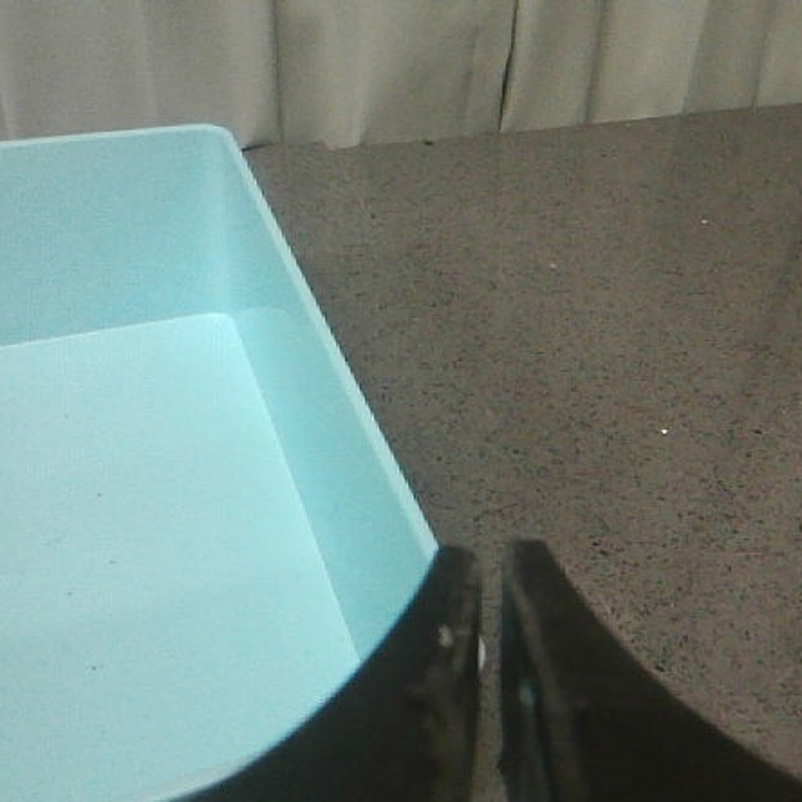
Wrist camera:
Would turning the camera right swing it toward or away from the blue box at column 168, row 531?

Away from.

Should someone behind the camera, looking the same way, grab the blue box at column 168, row 531 with their left or right hand to avoid reaching across their body?

Left.

